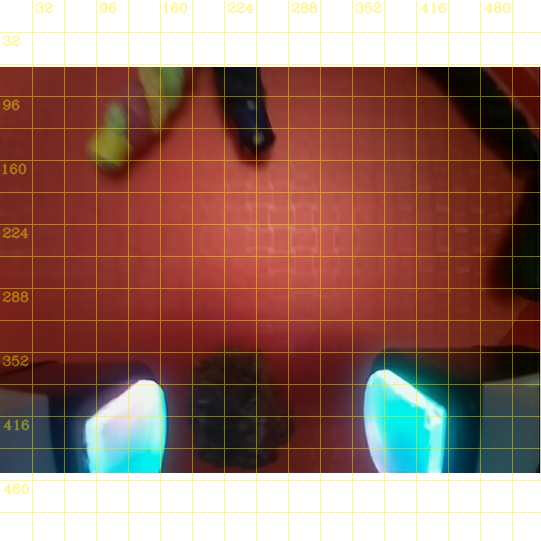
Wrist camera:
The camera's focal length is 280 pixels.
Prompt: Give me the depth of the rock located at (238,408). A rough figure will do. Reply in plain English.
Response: Approximately 8 centimetres.

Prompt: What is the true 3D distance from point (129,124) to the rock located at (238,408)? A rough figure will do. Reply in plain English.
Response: ~10 centimetres

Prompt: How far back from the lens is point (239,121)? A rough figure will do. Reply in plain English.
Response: Around 9 centimetres.

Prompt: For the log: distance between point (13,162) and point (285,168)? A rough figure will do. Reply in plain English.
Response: 11 centimetres

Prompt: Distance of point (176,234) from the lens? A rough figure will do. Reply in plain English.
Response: The depth is 10 centimetres.

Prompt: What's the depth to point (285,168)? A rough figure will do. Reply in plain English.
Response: Somewhere near 10 centimetres.

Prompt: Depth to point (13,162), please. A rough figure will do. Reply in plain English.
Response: 10 centimetres, roughly.

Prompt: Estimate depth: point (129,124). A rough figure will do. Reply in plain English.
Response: 9 centimetres.

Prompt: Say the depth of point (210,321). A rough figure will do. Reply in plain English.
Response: About 10 centimetres.

